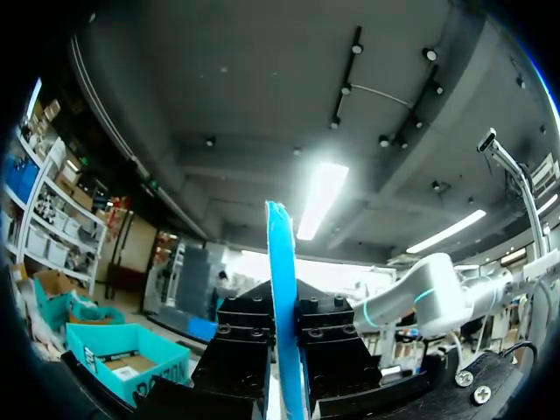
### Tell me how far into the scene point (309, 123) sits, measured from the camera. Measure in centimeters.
~216.5 cm

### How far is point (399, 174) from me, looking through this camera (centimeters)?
~201.6 cm

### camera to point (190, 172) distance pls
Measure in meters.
~3.087 m

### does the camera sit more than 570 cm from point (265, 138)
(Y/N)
N

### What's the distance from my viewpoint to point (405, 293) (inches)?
~13.4 in

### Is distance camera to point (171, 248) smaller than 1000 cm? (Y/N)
Y

